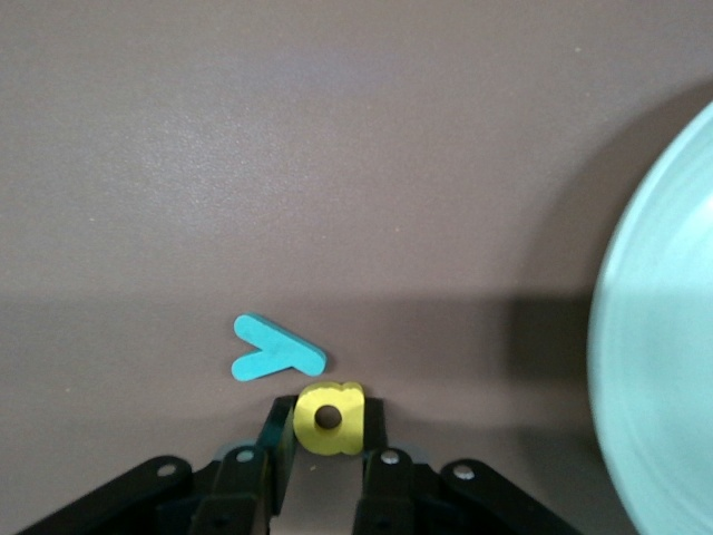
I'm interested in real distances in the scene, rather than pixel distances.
Prompt: Point (685, 153) to point (352, 134), how far? Answer in a sentence.
Response: Point (685, 153) and point (352, 134) sit about 0.10 m from each other.

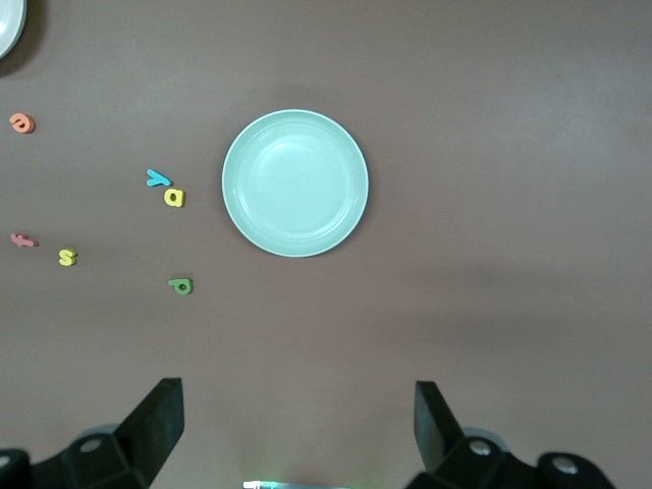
Prompt: Point (264, 337) to point (177, 284), how far? Answer in a sentence.
Response: Point (264, 337) and point (177, 284) sit about 0.15 m from each other.

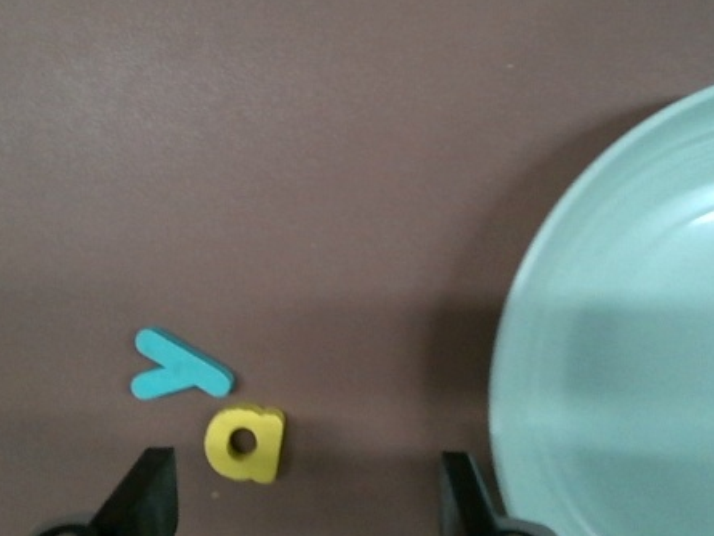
Prompt: Point (551, 186) to point (705, 530), how far? Answer in a sentence.
Response: Point (551, 186) and point (705, 530) sit about 0.13 m from each other.

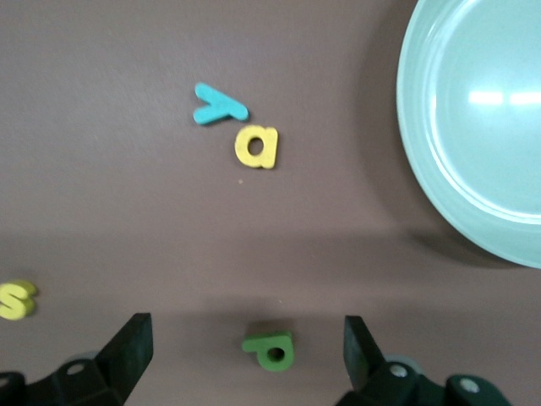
Prompt: Point (199, 15) to point (440, 268), how far? Answer in a sentence.
Response: Point (199, 15) and point (440, 268) sit about 0.22 m from each other.

